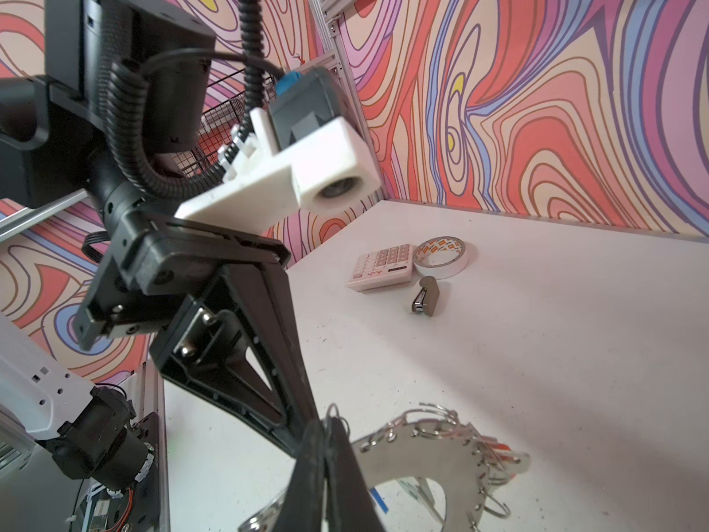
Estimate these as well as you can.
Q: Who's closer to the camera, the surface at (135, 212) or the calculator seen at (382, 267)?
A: The surface at (135, 212).
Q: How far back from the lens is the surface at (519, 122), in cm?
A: 54.8 centimeters.
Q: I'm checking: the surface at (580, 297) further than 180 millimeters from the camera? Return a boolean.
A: True
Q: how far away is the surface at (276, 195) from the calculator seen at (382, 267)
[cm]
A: 45.0 centimeters.
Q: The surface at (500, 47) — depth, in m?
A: 0.512 meters.
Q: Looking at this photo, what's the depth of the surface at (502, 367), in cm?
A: 37.4 centimeters.
